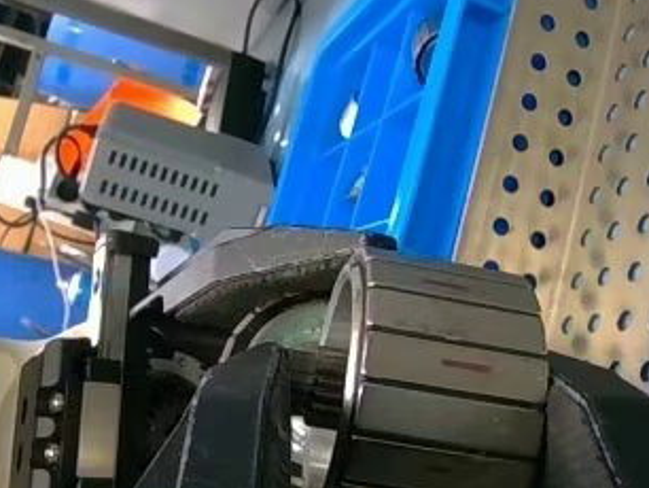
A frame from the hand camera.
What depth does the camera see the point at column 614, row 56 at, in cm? roughly 29.1 centimeters
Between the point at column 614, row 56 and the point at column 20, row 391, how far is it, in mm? roughly 222 millimeters
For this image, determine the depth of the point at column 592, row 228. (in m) roughly 0.270 meters
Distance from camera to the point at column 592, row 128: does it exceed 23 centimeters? yes
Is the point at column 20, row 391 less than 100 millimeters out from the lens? no
